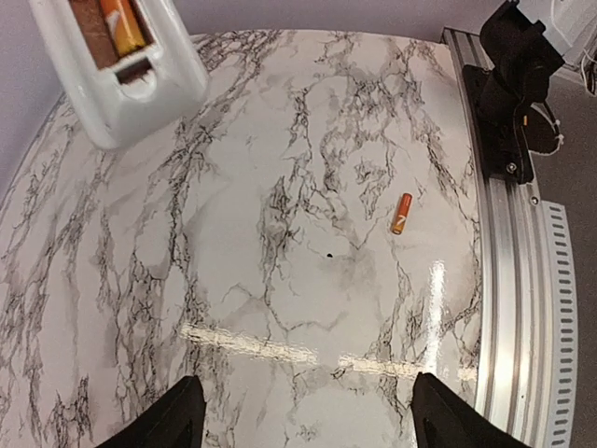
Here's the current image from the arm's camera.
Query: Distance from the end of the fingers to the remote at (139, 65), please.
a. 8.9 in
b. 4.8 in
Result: b
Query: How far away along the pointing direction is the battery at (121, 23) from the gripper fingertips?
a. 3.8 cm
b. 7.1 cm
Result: a
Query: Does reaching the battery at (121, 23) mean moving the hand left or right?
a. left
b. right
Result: a
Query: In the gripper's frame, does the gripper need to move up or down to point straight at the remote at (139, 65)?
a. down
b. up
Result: b
